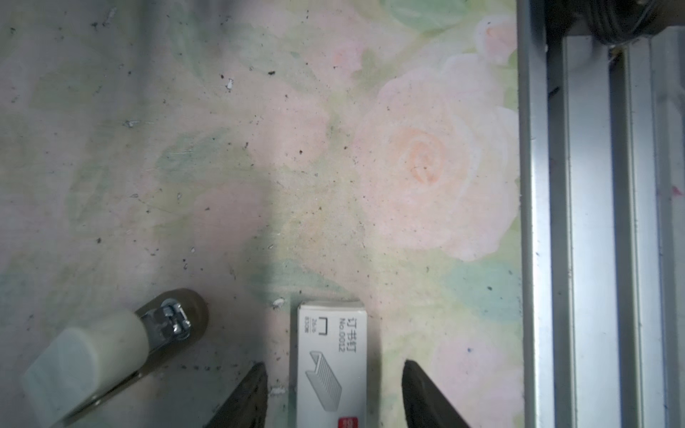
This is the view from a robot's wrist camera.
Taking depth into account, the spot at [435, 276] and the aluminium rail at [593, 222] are 8.1 centimeters apart.
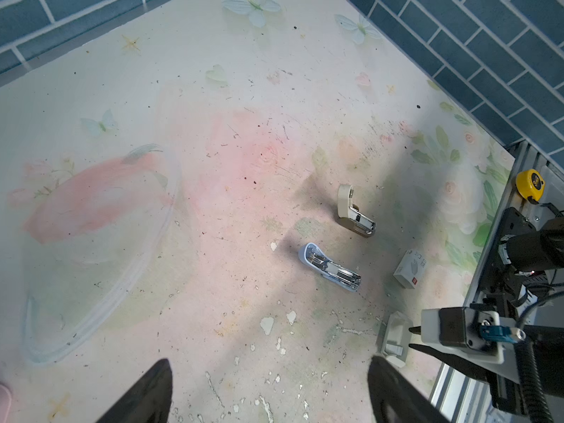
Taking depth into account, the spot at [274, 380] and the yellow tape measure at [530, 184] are 62.8 centimeters apart.
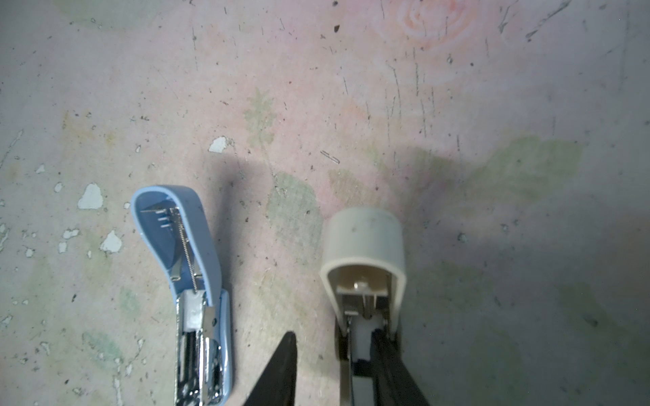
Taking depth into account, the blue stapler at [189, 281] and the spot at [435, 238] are 12.9 centimeters apart.
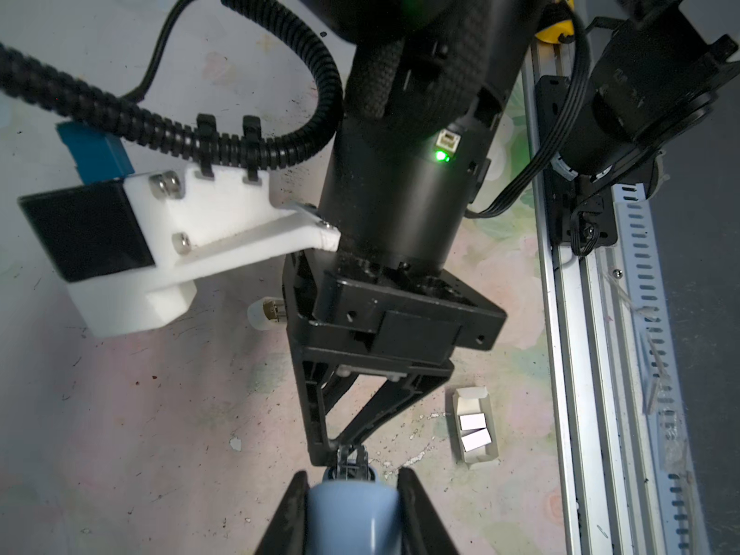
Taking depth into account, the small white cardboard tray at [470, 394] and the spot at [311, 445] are 20.1 centimeters apart.
